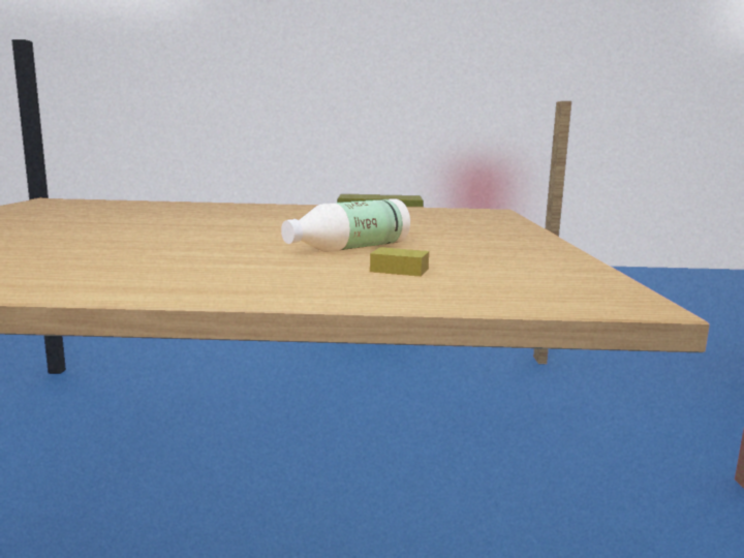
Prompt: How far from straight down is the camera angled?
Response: ~77°.

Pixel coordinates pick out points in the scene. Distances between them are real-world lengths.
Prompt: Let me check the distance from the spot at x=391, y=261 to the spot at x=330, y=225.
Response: ~12.9 cm.

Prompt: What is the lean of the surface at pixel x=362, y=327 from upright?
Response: ~0°.

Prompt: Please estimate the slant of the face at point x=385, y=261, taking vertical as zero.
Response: ~0°.

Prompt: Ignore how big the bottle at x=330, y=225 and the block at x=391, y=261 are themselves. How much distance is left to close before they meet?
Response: ~7.6 cm.

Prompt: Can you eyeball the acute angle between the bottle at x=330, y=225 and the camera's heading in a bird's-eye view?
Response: ~49°.

